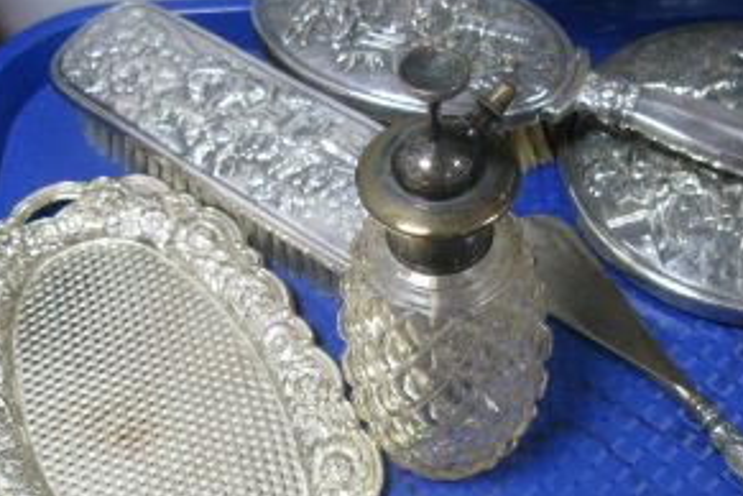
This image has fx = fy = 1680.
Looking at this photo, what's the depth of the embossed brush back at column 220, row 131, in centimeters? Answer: 55.6 cm
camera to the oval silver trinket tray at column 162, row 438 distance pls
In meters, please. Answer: 0.520 m
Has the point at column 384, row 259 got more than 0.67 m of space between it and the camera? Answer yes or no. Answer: no
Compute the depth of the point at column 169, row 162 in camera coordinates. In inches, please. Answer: 21.9 in
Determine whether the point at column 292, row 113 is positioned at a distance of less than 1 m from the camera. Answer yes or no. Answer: yes
